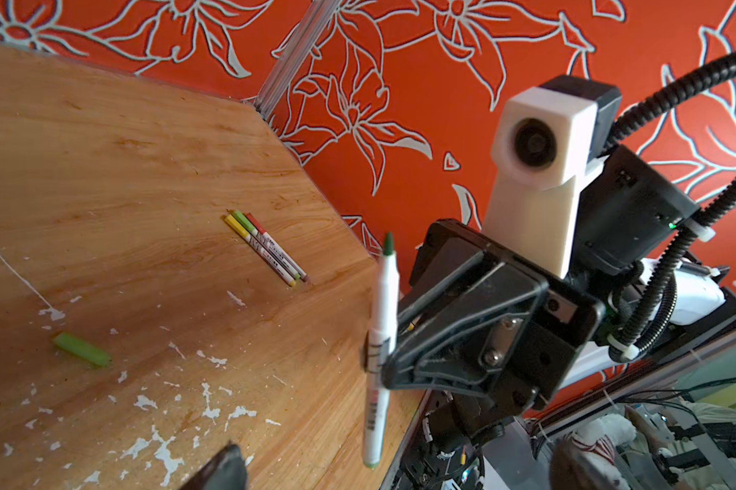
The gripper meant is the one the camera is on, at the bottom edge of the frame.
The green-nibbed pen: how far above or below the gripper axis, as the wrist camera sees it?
up by 0.7 inches

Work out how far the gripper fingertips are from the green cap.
approximately 13.2 inches

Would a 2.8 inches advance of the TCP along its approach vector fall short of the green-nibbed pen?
nope

